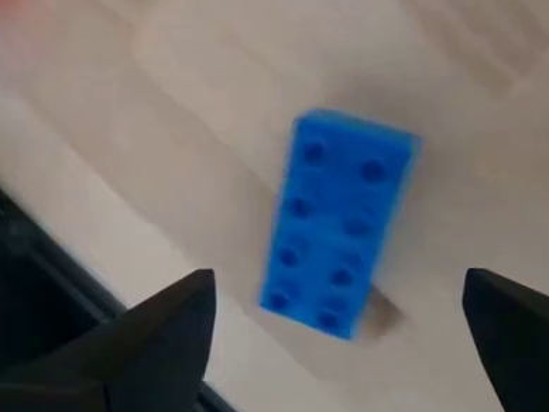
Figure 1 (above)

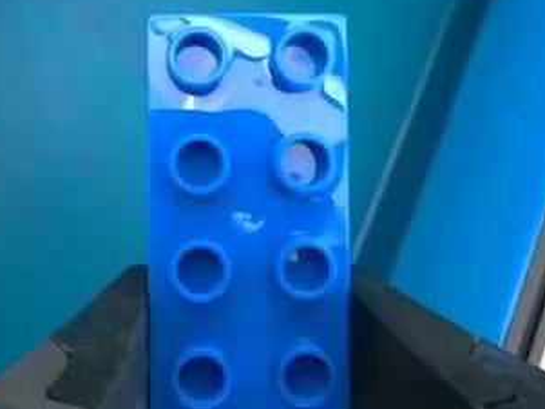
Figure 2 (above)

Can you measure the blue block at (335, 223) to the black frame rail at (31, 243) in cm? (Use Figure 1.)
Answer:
15.4 cm
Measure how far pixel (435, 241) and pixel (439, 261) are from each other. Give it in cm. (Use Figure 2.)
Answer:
0.7 cm
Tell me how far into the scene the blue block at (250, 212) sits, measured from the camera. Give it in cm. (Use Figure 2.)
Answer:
9.1 cm
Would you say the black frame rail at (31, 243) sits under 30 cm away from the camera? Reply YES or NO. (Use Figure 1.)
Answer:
YES
